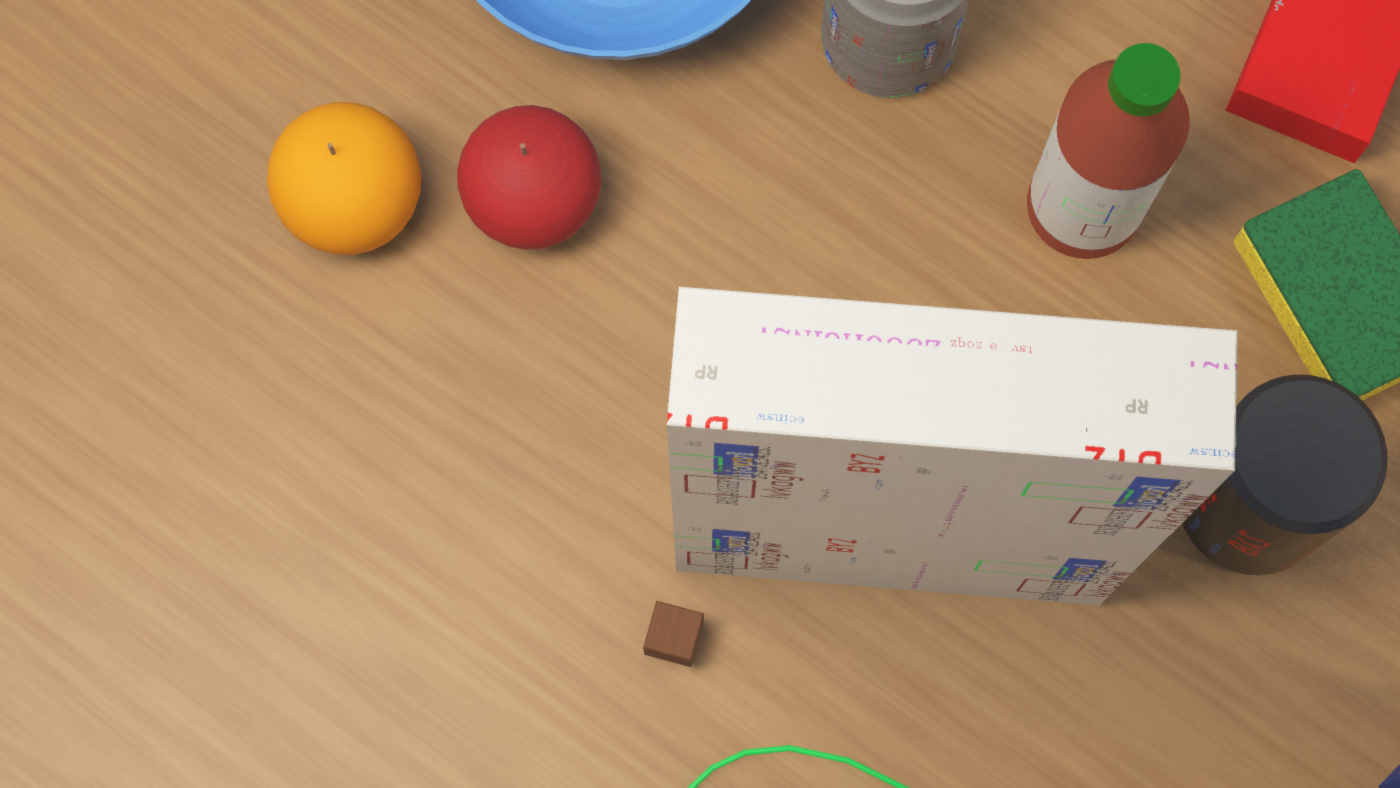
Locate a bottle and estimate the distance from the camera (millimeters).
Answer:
(1109, 152), 1022 millimeters

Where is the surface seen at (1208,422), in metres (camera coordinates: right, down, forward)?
(0.187, 0.010, 0.821)

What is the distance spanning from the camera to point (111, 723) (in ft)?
3.55

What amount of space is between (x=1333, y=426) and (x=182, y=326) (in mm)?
566

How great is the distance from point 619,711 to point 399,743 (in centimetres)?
10.7

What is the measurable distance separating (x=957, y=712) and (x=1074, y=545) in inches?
5.98

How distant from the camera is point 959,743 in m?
1.08

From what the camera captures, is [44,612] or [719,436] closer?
[719,436]

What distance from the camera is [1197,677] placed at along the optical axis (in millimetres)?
1088

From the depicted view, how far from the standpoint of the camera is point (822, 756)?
1.07 meters

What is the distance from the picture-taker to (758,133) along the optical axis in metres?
1.16

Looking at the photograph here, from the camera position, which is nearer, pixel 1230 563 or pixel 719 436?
pixel 719 436

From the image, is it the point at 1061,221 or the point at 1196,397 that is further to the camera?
the point at 1061,221

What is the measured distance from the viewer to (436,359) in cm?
113.0

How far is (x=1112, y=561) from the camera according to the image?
0.99 metres

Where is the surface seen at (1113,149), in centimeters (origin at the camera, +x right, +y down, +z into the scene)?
(18.9, -11.2, 102.0)

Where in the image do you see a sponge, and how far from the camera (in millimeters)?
(1332, 280), 1111 millimeters

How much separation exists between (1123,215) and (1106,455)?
11.52 inches

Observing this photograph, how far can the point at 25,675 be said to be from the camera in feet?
3.57
